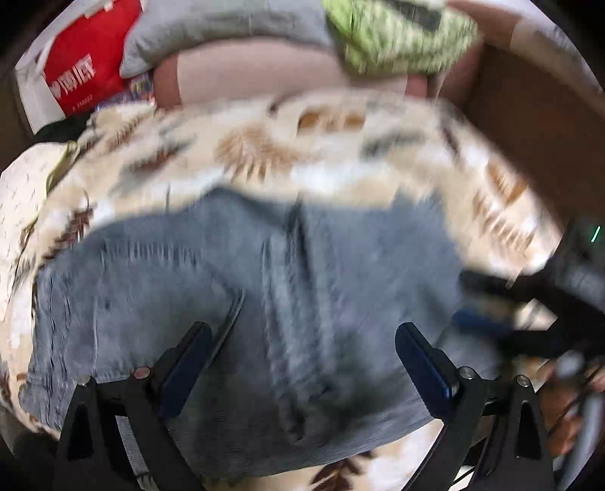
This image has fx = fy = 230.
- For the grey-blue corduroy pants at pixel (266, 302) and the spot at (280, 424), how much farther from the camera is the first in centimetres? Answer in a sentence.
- The grey-blue corduroy pants at pixel (266, 302) sits 5.1 cm further back.
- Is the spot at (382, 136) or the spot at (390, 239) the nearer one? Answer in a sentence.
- The spot at (390, 239) is closest.
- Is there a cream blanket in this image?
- yes
